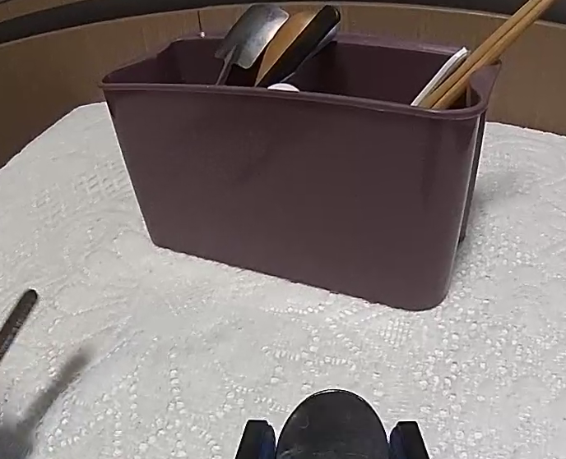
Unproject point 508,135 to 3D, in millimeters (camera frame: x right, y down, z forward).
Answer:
(179, -80, 376)

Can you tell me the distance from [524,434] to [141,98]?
0.737 ft

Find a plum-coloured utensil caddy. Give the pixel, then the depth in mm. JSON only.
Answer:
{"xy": [298, 190], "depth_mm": 222}

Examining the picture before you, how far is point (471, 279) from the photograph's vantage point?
24.8 cm

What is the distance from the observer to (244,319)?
0.794 ft

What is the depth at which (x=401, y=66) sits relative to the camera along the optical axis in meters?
0.242

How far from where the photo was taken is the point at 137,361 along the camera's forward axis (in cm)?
22.7

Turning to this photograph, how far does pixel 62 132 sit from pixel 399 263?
38.8 cm

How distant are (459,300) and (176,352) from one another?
0.457 feet

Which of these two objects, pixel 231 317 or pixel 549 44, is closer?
pixel 231 317

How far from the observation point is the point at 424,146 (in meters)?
0.181

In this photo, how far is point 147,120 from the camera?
0.779 ft

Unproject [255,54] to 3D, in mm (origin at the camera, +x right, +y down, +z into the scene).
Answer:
(-16, -96, 265)

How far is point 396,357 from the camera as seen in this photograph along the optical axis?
213 millimetres

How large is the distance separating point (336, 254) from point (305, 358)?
0.165 feet

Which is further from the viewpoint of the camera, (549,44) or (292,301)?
(549,44)

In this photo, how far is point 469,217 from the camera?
0.291m

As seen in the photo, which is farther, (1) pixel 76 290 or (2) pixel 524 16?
(1) pixel 76 290

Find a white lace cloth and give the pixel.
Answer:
[540,323]
